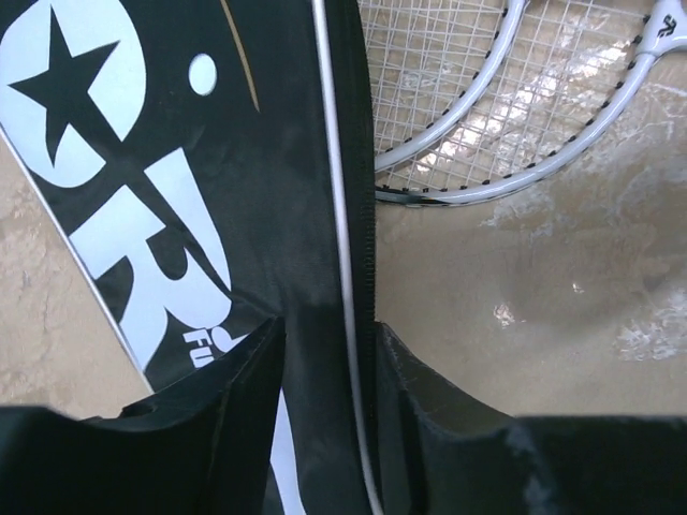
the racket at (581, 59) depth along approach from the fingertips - 4 in
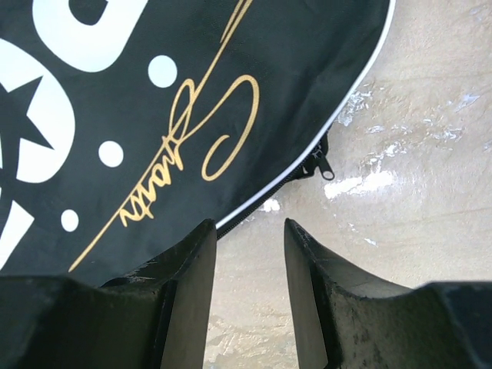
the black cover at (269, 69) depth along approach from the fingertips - 3 in
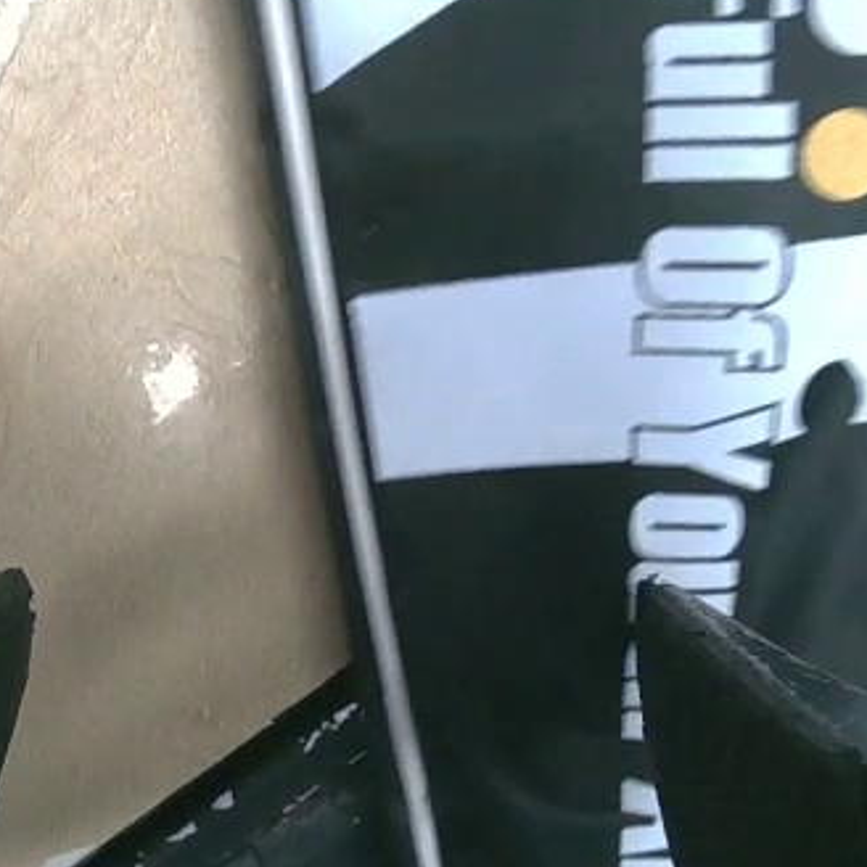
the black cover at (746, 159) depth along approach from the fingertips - 2 in
